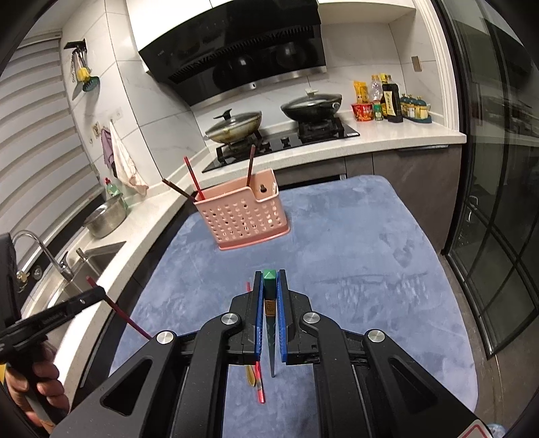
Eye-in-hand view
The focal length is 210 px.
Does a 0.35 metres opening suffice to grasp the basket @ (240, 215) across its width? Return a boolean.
True

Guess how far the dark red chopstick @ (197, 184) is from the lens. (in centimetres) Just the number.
47.8

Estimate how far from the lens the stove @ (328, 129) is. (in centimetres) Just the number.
91.9

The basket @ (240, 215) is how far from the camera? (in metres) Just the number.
0.461

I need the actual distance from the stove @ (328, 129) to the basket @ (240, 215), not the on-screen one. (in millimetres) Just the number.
730

